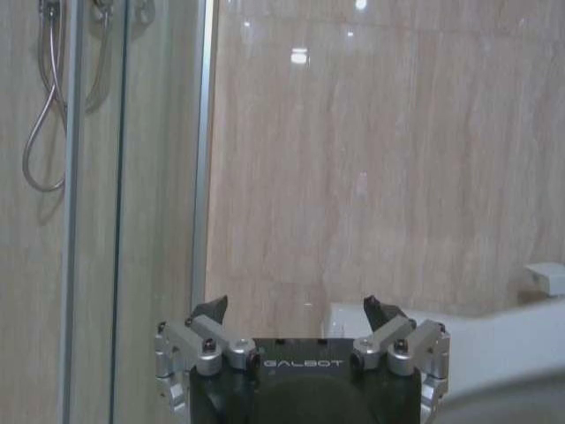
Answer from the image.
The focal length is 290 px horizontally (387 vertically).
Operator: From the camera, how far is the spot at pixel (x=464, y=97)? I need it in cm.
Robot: approximately 83.4 cm
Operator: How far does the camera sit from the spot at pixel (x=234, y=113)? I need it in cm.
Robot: approximately 87.4 cm
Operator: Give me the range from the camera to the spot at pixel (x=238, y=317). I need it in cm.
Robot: approximately 86.6 cm
